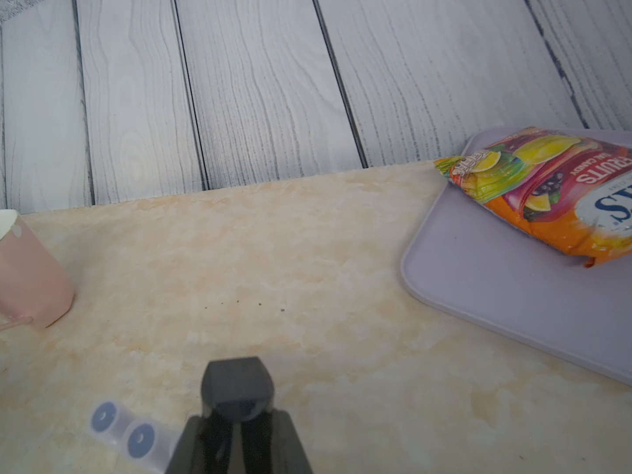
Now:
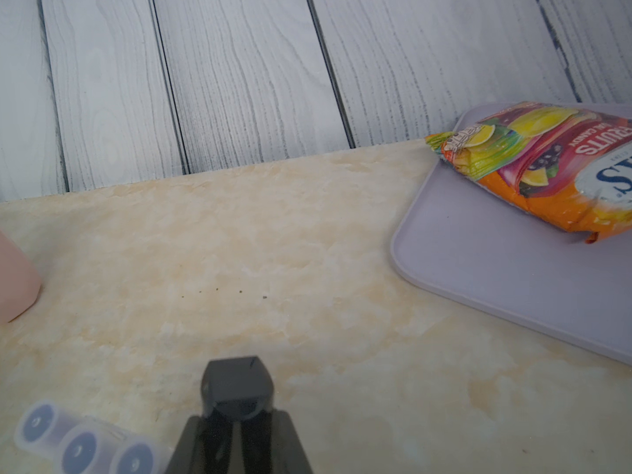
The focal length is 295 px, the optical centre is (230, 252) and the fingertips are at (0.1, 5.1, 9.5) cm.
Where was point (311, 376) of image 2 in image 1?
[326, 384]
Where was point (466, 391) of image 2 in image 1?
[469, 401]
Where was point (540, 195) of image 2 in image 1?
[542, 220]
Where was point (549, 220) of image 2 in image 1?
[551, 243]
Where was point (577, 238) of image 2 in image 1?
[576, 262]
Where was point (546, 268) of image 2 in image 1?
[547, 289]
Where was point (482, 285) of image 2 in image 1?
[486, 304]
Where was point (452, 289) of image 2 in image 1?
[457, 307]
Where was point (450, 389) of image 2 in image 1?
[454, 399]
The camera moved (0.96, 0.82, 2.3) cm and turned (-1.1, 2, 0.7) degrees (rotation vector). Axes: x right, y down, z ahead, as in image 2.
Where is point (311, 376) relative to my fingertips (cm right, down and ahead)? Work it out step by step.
Match in image 1: (326, 384)
Lens distortion: small
Corrected for the turn = (326, 384) rotated by (1.1, -2, -0.7) degrees = (316, 375)
Parallax in x = 316 - 311 = 5 px, too small to triangulate
Depth: about 19.3 cm
Right of the camera: about 5.3 cm
Down from the camera: about 7.5 cm
From the fingertips = (right, down, depth) - fingertips = (5.3, 7.5, 19.3) - (0.1, 5.1, 9.5) = (5.2, 2.4, 9.8) cm
Between the fingers? no
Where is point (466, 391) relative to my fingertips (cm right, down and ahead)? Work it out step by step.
Match in image 1: (469, 401)
Lens distortion: small
Corrected for the turn = (469, 401) rotated by (1.1, -2, -0.7) degrees = (452, 387)
Parallax in x = 452 - 466 = -14 px
Pixels from centre = 452 - 230 = 222 px
Depth = (focal length * move right - pixels from centre * move ahead) / parallax = (295 * 0.96 - 222 * 2.3) / (-14) = (283.2 - 510.6) / (-14) = -227.4 / (-14) = 16.2 cm
Right of the camera: about 13.0 cm
Down from the camera: about 7.1 cm
From the fingertips = (right, down, depth) - fingertips = (13.0, 7.1, 16.2) - (0.1, 5.1, 9.5) = (12.9, 2.0, 6.7) cm
Between the fingers? no
